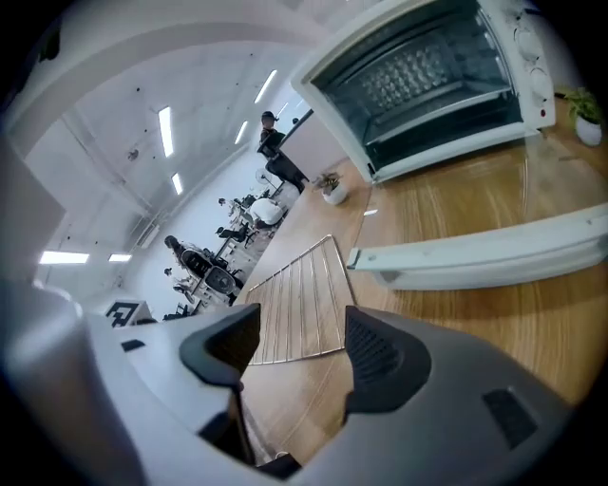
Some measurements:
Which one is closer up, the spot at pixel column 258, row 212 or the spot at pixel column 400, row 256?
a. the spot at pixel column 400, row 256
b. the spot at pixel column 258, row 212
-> a.
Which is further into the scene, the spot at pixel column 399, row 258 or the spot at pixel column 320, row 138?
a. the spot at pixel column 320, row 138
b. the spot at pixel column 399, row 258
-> a.
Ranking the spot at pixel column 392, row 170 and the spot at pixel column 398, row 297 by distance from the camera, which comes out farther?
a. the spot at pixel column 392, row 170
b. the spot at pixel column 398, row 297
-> a.
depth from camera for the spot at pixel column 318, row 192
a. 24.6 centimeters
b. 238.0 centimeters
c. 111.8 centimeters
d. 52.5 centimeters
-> d.
